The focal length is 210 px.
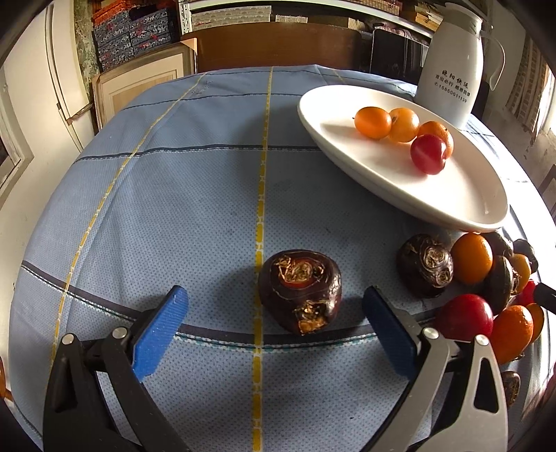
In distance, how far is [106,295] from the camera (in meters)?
0.107

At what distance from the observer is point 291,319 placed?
91 millimetres

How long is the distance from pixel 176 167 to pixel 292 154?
11.0 centimetres

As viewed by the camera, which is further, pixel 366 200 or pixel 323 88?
pixel 323 88

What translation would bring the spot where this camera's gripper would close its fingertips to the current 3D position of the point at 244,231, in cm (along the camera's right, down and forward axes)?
(-2.0, -3.3, 0.9)

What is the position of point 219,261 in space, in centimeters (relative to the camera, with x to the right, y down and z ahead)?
(-3.4, 2.0, 12.7)

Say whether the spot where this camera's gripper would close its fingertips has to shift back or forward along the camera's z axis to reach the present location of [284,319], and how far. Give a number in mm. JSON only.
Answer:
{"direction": "back", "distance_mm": 38}

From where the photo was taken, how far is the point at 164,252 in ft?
0.424

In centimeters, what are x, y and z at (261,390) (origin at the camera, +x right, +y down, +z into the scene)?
(-0.7, 8.0, 8.4)

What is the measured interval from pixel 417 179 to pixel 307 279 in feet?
0.494

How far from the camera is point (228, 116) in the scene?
239 millimetres

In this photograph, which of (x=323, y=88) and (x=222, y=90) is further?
(x=222, y=90)

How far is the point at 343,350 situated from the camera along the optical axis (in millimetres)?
95

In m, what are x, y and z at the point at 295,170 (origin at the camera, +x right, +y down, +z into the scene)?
(0.018, -0.049, 0.175)

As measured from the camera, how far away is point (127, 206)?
0.152 metres

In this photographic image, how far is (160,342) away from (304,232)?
0.106 metres

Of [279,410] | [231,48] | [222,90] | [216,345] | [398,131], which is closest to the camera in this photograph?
[279,410]

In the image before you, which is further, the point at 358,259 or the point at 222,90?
the point at 222,90

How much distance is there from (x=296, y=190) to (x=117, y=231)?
147 millimetres

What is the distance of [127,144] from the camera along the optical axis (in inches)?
8.39

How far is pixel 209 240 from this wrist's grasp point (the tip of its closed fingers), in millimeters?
51

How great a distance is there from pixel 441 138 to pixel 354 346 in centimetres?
21.0

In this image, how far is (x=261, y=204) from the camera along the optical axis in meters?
0.153

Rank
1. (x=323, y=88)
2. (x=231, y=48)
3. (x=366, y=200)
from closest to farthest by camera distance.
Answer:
(x=366, y=200), (x=323, y=88), (x=231, y=48)

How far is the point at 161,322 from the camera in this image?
3.07 inches

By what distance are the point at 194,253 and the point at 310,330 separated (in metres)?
0.084

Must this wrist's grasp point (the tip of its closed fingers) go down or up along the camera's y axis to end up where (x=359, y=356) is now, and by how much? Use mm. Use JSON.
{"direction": "down", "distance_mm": 33}
